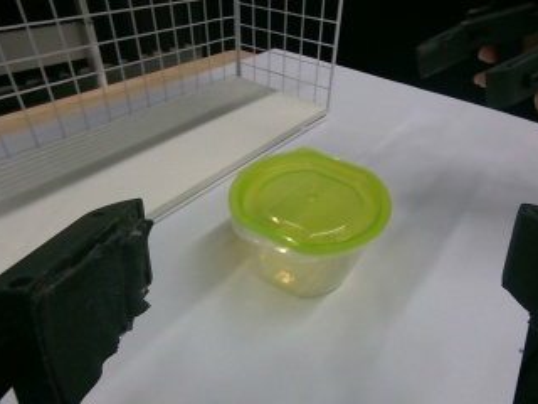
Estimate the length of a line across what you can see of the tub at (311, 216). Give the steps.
Actual span ≈ 10.0 cm
Opposite edges: (258, 268), (343, 161)
Apparent span = sqrt((343 - 258)^2 + (268 - 161)^2) = 137 px
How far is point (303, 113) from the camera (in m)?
0.45
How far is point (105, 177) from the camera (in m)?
0.32
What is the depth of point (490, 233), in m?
0.32
